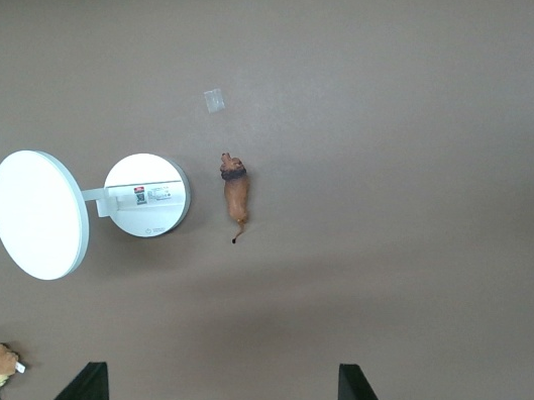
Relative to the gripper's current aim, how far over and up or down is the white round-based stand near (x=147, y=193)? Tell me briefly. Approximately 13.4 centimetres to the left and 7.2 centimetres up.
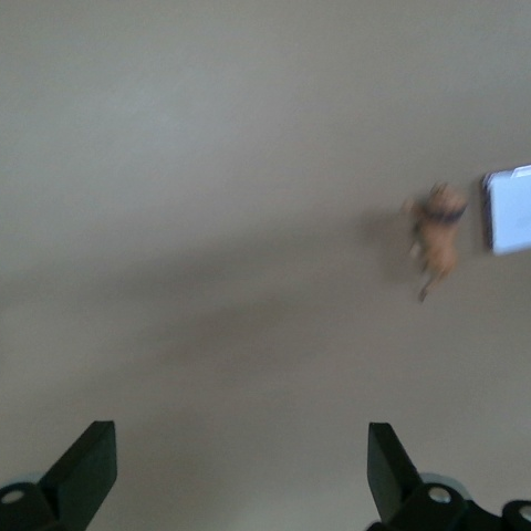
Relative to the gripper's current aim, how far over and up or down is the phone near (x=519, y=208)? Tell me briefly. Approximately 27.9 centimetres to the right and 10.3 centimetres up.
